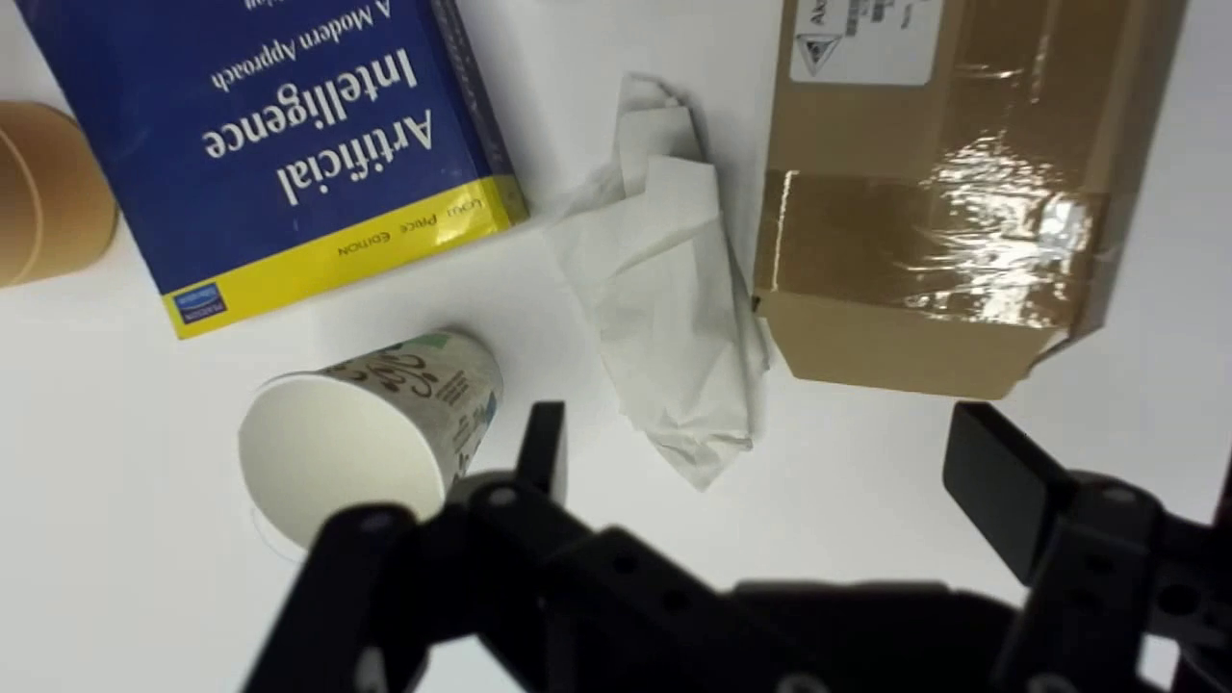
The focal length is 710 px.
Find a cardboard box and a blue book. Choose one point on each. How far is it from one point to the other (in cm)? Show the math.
Cardboard box: pixel (925, 230), depth ≈ 27.9 cm
Blue book: pixel (289, 145), depth ≈ 31.7 cm
Offset in the image plane ≈ 27.2 cm
Depth offset = 31.7 − 27.9 = 3.8 cm
Total distance = √(offset in the image plane² + depth offset²) = √(27.2² + 3.8²) = 27.5 cm
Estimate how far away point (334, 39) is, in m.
0.300
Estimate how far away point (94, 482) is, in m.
0.459
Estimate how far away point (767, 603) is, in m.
0.091
